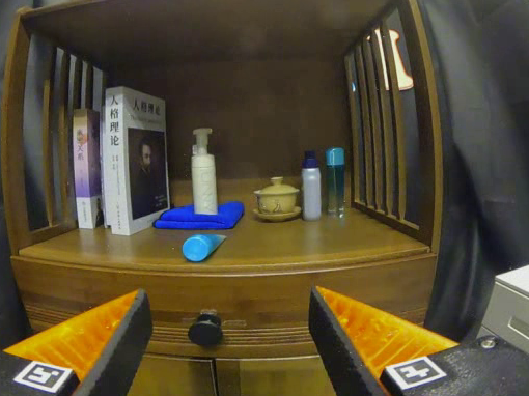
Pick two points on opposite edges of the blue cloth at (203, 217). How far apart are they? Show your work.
Physical size ~ 15.8 cm
Edges: (154, 222), (243, 213)
Apparent size = sqrt((243 - 154)**2 + (222 - 213)**2) = 89 px
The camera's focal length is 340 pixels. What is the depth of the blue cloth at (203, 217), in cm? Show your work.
Distance = focal length * physical size / apparent size = 340 * 15.8 / 89 = 60.4 cm
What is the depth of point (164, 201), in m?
0.64
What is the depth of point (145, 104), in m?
0.60
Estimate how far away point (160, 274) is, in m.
0.36
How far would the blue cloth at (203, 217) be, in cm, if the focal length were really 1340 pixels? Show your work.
Distance = focal length * physical size / apparent size = 1340 * 15.8 / 89 = 237.9 cm
